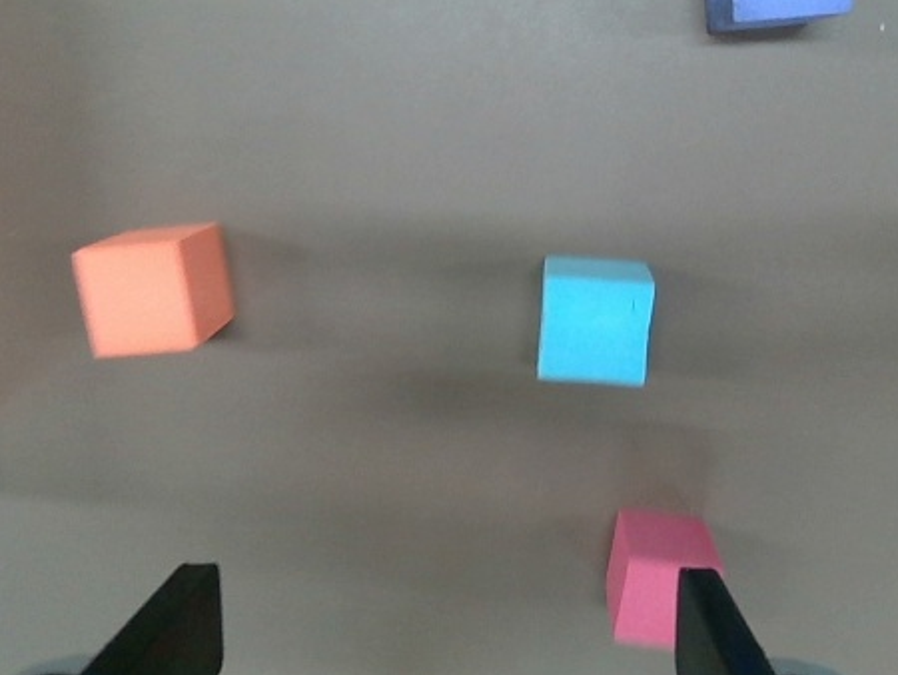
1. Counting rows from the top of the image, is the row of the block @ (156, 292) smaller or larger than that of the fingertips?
The row number is smaller for the block @ (156, 292).
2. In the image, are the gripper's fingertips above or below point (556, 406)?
In the image, the gripper's fingertips are below point (556, 406).
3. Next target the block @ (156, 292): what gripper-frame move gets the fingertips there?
18.2 centimetres left, 3.9 centimetres up and 26.8 centimetres forward, relative to the hand.
